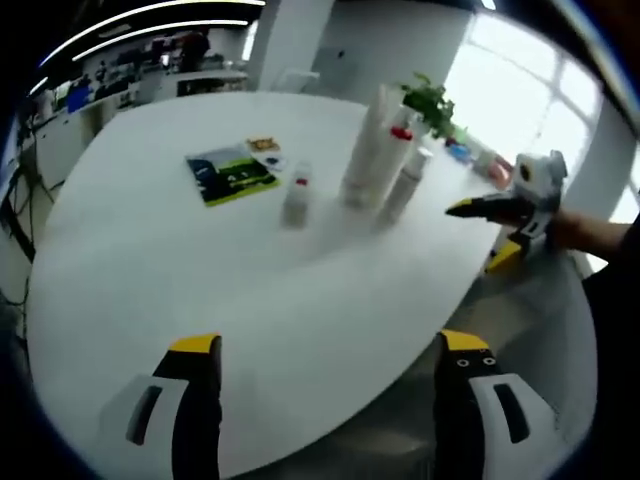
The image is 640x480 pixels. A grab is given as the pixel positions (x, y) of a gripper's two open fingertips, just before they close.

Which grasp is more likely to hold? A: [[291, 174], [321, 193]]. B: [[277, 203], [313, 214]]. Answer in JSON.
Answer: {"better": "B", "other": "blocked"}

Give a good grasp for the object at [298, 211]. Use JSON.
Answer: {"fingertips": [[280, 192], [315, 199]]}

